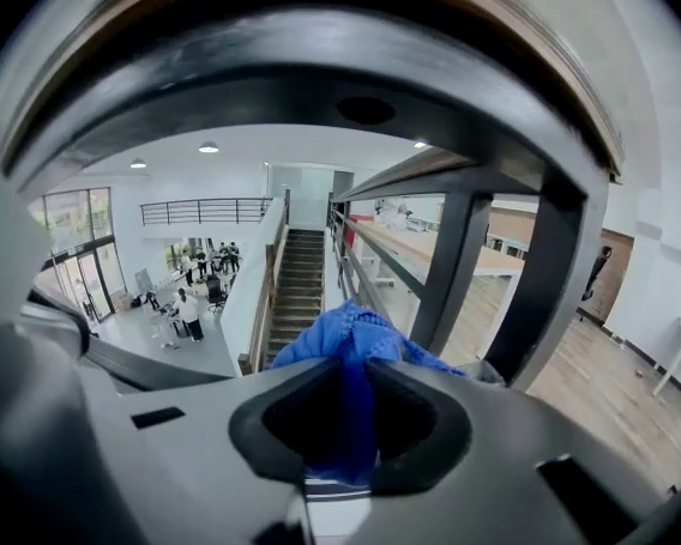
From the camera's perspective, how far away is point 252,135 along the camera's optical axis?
454.5cm

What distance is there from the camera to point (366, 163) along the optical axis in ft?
17.280

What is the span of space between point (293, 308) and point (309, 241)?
89.93 inches

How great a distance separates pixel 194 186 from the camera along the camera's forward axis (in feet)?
17.225

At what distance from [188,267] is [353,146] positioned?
9018mm

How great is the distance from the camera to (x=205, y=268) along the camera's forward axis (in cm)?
809.9

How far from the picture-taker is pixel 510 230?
118.83 inches

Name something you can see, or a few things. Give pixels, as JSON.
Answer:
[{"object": "blue cloth", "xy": [350, 340]}]

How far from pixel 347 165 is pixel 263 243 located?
3.686 metres

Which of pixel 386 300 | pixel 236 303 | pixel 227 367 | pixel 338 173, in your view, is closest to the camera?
pixel 386 300

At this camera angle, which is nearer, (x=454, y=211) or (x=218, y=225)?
(x=454, y=211)

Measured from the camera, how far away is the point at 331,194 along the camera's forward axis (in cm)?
558.9

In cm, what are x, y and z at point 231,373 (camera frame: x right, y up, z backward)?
(-257.4, -237.0, -364.4)

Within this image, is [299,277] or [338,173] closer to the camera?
[299,277]

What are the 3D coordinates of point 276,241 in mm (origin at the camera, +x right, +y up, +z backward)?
(-1737, 836, -4726)

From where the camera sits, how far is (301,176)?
271.05 inches

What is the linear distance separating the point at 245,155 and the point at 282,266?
3864mm

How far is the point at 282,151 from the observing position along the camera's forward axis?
16.251ft
